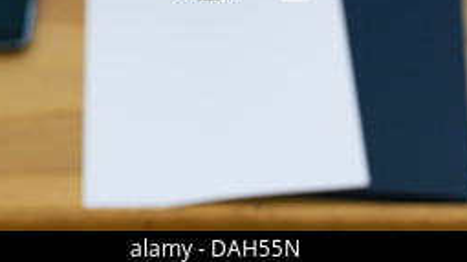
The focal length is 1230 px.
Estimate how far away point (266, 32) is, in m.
0.998
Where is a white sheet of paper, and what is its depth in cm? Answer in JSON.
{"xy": [218, 85], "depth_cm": 97.3}
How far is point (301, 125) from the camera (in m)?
0.951
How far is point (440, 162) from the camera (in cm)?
93.4
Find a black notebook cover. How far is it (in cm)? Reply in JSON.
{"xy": [407, 44], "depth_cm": 99.0}
